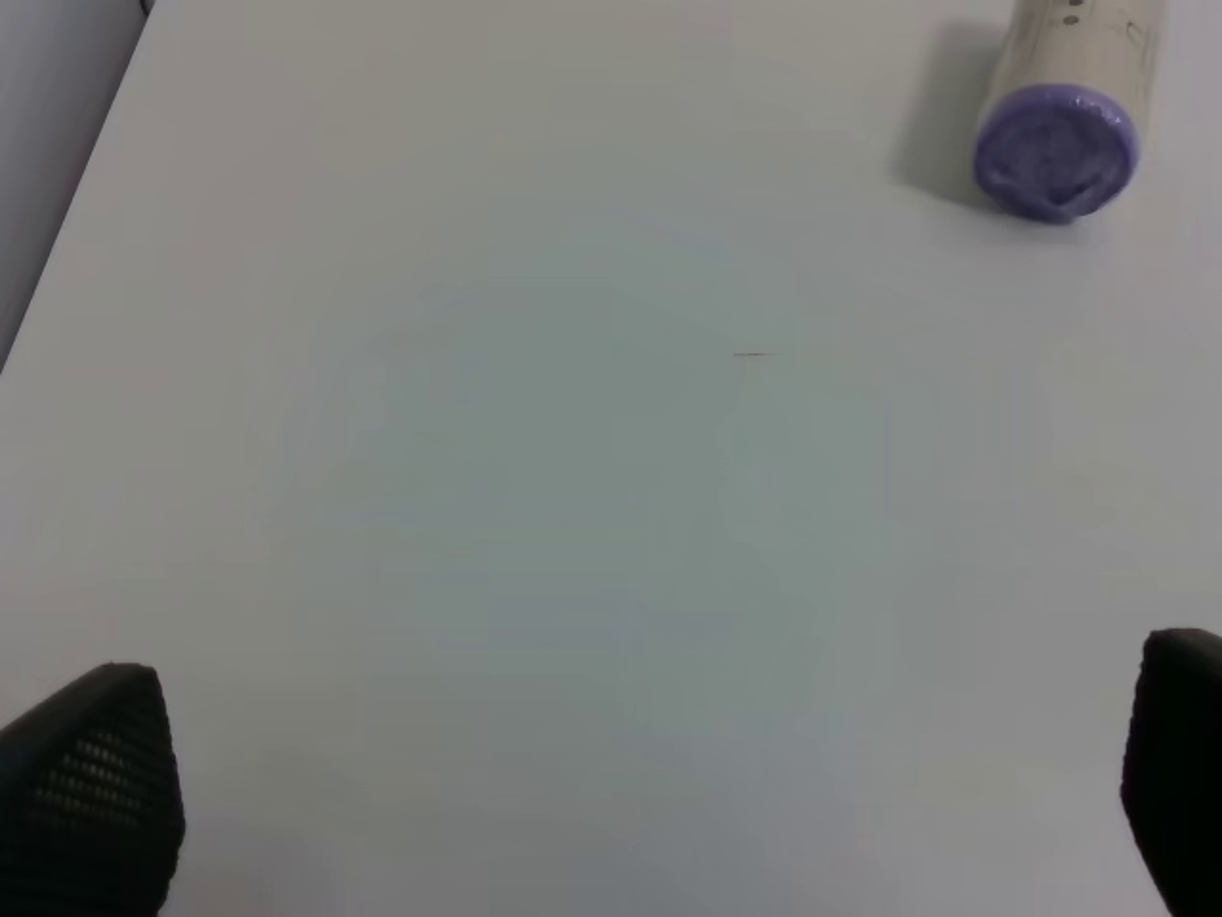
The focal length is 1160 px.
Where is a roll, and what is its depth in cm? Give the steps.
Position in the image: (1054, 115)
Opposite edges: (990, 85), (1148, 122)
Size in pixels = sqrt((1148 - 990)**2 + (122 - 85)**2) = 162 px
Physical size ~ 6.1 cm
Depth = focal length * physical size / size in pixels = 1160 * 6.1 / 162 = 43.7 cm
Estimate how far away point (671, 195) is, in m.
0.490
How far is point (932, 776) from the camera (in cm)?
35.5
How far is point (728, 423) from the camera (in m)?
0.427
